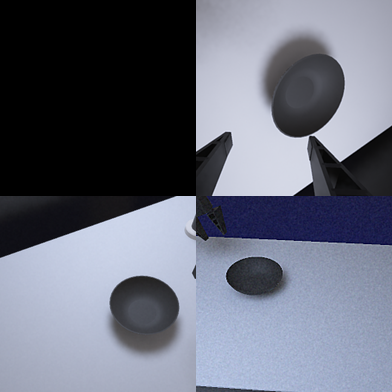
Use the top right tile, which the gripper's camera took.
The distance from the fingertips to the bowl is 22cm.
